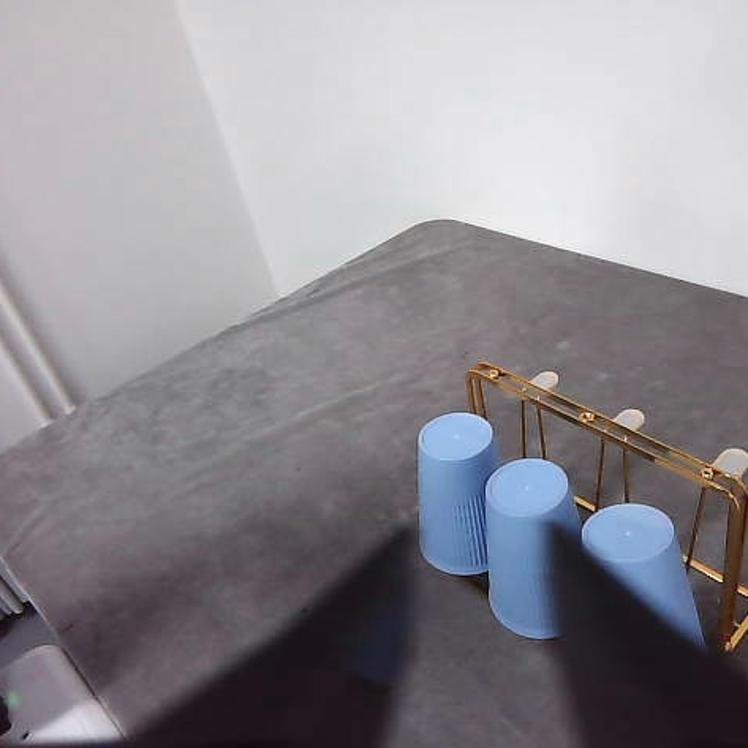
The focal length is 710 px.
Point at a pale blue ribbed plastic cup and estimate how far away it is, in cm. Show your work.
Location: (459, 459)
Opposite edges: (457, 413), (457, 574)
Span in pixels = 574 - 413 = 161 px
Actual span ~ 12.7 cm
Distance from the camera = focal length * actual span / span in pixels = 710 * 12.7 / 161 = 56.0 cm
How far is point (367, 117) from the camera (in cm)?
118.6
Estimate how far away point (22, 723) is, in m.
0.554
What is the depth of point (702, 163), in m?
0.837
